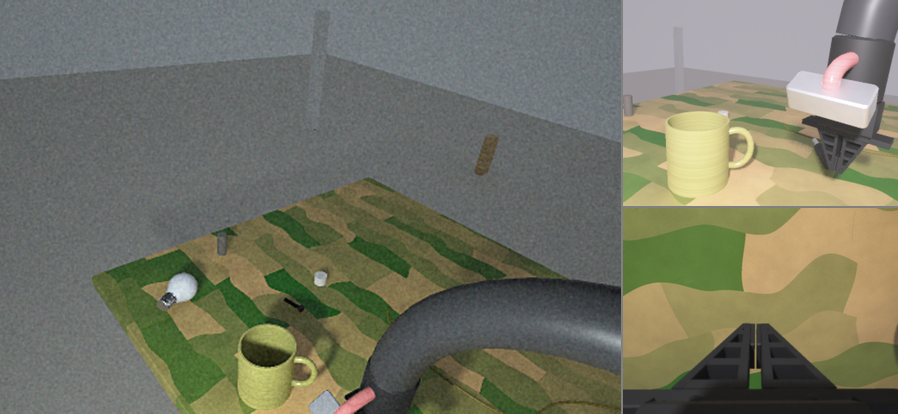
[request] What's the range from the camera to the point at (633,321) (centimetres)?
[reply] 16.4 centimetres.
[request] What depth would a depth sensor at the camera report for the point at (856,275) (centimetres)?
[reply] 15.6 centimetres.
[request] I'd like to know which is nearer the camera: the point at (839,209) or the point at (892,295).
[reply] The point at (839,209).
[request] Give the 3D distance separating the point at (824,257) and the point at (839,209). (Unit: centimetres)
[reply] 3.6 centimetres.
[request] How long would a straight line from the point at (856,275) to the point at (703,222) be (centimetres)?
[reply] 13.8 centimetres.
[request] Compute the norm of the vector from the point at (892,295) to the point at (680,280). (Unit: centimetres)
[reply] 20.0 centimetres.
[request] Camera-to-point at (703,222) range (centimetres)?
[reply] 13.0 centimetres.
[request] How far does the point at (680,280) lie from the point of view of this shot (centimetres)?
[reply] 14.9 centimetres.
